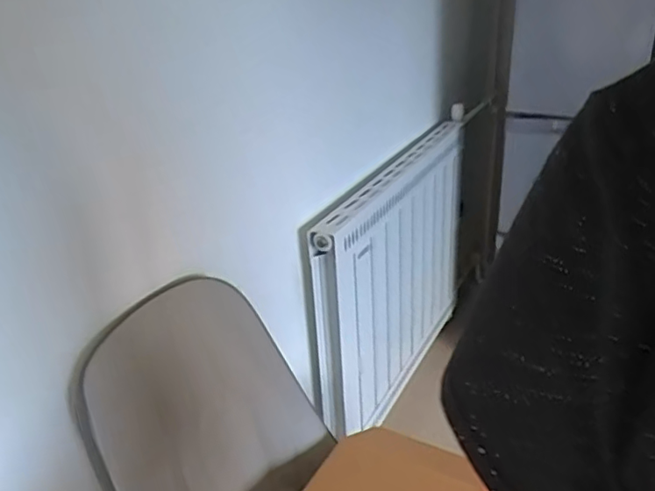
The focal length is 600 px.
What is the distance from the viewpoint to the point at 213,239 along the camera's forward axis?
1.133 metres

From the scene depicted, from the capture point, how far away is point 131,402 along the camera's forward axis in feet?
2.654

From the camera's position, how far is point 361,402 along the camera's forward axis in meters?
1.516

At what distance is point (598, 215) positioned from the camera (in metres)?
0.219

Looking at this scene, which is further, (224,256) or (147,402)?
(224,256)

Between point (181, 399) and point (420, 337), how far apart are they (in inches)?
39.33

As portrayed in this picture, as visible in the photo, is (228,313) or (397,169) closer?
(228,313)

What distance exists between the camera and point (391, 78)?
1.517 m

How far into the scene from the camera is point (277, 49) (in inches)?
35.82

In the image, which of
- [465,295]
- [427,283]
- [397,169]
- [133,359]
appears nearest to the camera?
[133,359]

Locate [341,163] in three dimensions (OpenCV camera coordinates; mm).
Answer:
(31, -184, 1336)

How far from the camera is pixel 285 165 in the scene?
1125 mm

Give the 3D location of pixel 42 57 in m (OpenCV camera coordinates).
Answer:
(-0.220, -0.145, 0.459)

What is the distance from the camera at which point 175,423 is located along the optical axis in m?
0.866

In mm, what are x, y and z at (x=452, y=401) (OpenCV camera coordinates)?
(68, 85, 327)

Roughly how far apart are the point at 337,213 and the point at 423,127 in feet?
2.055

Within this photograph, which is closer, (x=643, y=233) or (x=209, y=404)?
(x=643, y=233)

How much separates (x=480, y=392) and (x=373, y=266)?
105.7 cm

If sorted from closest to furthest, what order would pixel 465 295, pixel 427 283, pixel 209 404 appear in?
pixel 209 404 < pixel 427 283 < pixel 465 295

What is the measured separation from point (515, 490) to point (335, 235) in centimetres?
87.4

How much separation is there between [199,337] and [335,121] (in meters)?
0.584

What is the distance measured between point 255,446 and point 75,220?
0.455 m

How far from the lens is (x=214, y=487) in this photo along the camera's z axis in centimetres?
91.8
